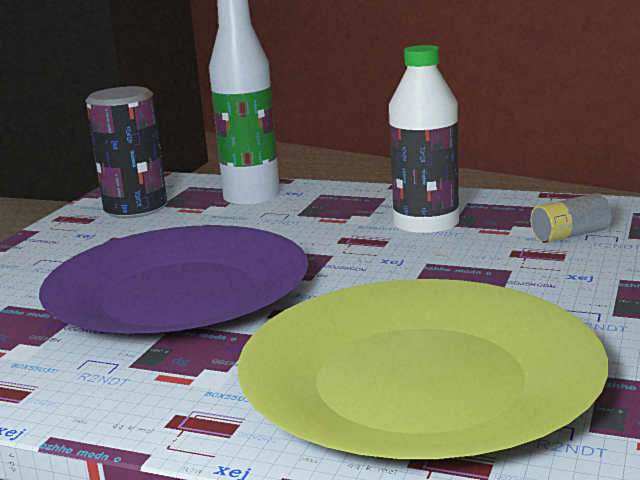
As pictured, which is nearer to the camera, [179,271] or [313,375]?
[313,375]

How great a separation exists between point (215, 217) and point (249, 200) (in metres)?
0.047

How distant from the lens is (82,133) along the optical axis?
3629mm

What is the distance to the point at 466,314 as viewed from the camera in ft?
2.197

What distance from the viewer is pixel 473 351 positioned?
2.067 feet

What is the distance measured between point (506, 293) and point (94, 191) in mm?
536

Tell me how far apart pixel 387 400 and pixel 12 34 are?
11.014 feet

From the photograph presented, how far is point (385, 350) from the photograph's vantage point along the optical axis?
640 mm

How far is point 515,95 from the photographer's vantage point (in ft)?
11.800

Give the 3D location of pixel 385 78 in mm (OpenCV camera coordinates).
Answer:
(276, -681, 3936)

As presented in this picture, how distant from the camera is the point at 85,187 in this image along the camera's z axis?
372.0 centimetres

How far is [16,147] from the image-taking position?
3.772 metres

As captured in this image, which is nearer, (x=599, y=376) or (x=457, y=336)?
(x=599, y=376)

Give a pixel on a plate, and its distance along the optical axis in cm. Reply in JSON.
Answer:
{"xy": [173, 279], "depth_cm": 78.0}

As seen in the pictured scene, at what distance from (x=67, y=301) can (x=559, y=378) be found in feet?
1.241

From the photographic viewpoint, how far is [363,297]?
69.2 cm

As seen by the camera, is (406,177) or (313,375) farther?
(406,177)

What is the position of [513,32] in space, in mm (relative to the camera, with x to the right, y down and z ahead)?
(728, -781, 3516)
